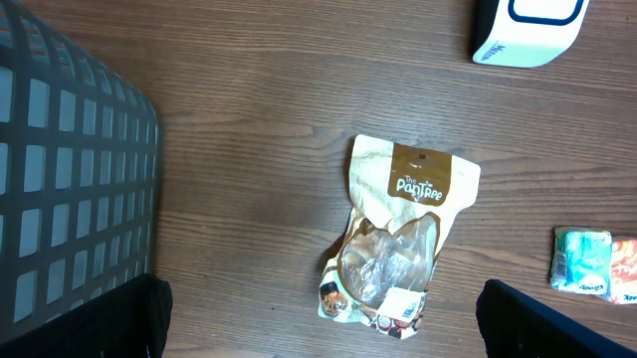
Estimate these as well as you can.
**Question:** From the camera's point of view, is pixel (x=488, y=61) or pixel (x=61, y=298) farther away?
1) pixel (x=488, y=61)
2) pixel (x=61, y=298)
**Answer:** 1) pixel (x=488, y=61)

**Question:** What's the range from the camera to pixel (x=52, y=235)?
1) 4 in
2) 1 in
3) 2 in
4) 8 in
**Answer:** 4) 8 in

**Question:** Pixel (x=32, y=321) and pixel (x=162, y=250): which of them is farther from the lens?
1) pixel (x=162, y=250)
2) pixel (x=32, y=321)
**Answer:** 1) pixel (x=162, y=250)

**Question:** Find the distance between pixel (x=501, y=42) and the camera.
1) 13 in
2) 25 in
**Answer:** 1) 13 in

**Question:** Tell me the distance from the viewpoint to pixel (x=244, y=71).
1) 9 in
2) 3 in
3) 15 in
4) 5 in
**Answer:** 3) 15 in

